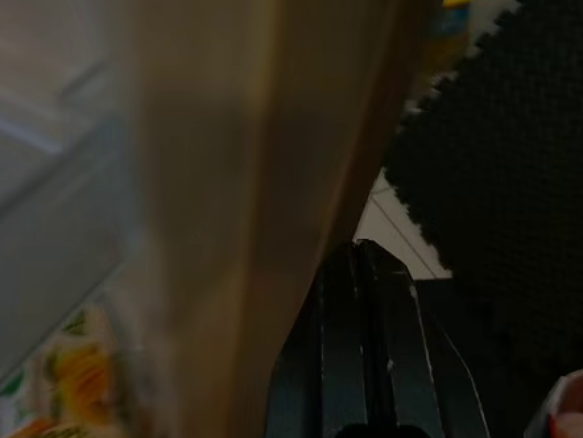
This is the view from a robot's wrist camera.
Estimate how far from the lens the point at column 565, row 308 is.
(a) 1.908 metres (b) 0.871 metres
(b) 0.871 metres

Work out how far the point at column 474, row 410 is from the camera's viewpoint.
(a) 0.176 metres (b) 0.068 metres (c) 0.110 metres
(b) 0.068 metres

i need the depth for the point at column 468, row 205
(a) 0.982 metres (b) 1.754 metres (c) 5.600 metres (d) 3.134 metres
(a) 0.982 metres

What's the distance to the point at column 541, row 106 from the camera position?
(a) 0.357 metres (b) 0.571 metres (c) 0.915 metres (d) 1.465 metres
(c) 0.915 metres

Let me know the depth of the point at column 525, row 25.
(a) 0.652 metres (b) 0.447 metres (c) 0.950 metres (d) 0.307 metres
(c) 0.950 metres

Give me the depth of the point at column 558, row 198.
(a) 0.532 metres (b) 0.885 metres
(b) 0.885 metres

